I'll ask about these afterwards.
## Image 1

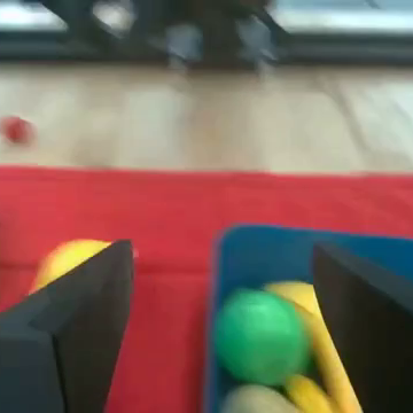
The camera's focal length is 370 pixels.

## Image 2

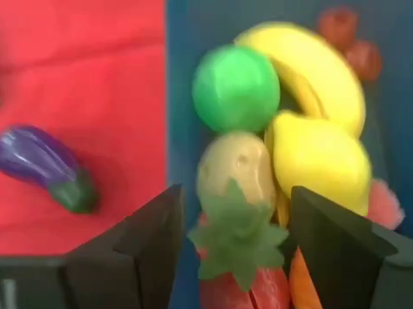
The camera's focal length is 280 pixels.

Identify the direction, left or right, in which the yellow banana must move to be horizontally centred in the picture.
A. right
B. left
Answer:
B. left
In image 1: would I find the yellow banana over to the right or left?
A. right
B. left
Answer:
A. right
